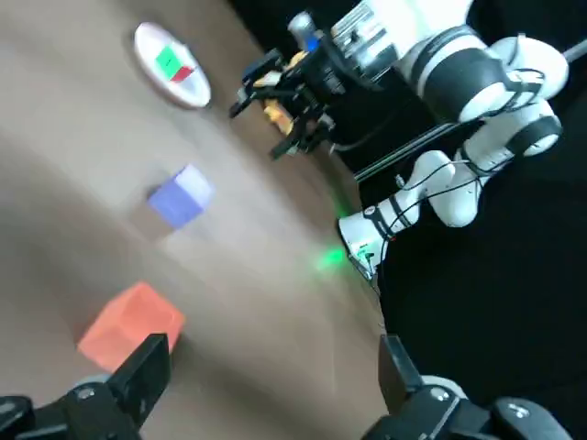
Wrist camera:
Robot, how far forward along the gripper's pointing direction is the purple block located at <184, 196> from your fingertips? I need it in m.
~0.337 meters
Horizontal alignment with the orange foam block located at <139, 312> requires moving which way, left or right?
Left
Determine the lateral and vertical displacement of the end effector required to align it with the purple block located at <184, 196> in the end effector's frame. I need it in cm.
Left by 14.8 centimeters, up by 4.7 centimeters
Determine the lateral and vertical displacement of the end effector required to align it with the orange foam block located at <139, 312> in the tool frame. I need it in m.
Left by 0.146 meters, down by 0.058 meters
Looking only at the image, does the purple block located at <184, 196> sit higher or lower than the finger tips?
Higher
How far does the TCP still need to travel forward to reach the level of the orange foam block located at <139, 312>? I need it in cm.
~18.0 centimeters
